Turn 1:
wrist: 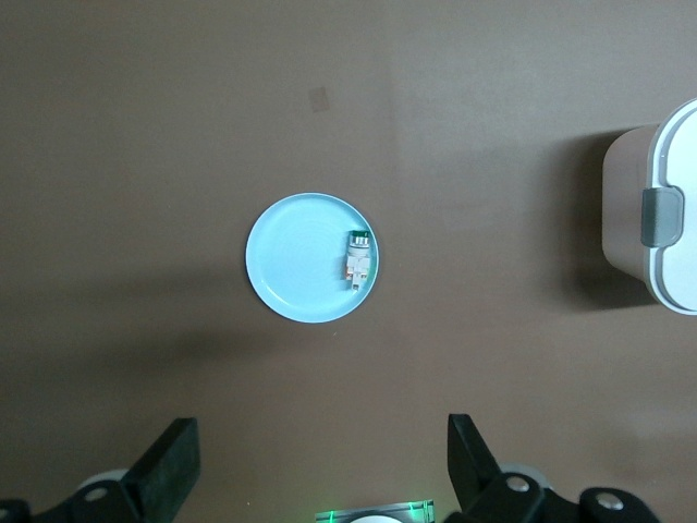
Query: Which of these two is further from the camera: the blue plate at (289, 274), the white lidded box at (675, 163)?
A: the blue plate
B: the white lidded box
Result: A
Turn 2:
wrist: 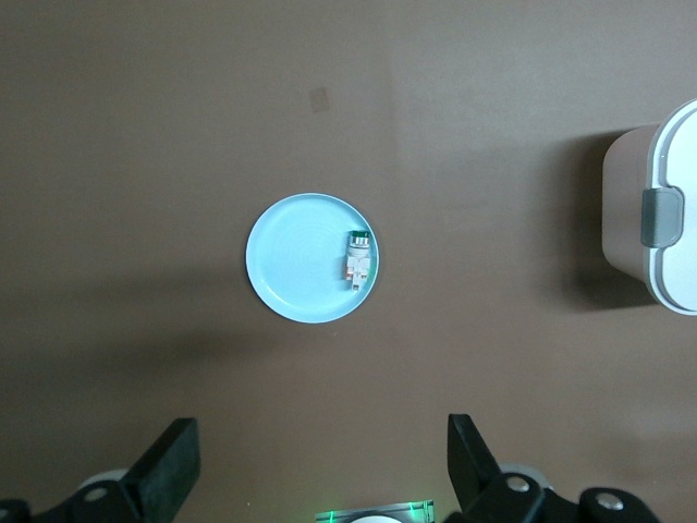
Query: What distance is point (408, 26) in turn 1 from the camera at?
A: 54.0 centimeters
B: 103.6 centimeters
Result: A
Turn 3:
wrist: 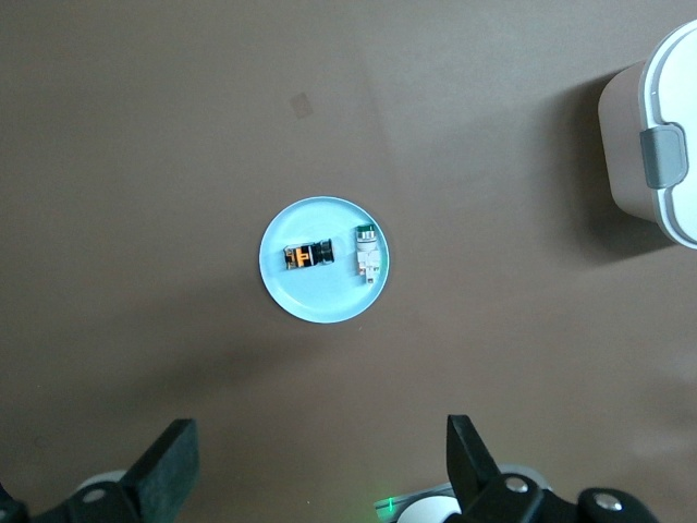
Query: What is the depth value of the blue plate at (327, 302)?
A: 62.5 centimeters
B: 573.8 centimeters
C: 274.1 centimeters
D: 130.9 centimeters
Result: A
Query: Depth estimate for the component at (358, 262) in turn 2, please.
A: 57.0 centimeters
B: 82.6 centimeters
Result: A
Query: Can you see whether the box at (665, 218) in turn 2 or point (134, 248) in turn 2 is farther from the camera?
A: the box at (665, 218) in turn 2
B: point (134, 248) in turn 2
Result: B
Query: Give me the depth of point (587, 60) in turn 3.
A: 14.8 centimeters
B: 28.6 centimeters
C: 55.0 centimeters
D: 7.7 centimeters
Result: C
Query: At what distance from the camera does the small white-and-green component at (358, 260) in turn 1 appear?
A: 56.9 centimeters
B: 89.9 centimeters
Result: A
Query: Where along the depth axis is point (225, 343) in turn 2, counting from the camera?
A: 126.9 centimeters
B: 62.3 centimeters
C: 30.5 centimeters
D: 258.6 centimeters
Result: B
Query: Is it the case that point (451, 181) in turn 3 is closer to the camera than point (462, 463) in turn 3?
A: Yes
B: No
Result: B
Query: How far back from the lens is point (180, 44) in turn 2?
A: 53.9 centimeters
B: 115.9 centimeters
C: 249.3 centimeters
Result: A
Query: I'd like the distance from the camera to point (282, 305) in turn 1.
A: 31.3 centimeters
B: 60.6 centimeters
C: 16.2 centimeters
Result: B
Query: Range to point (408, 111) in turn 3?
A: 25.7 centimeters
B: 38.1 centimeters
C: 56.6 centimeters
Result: C
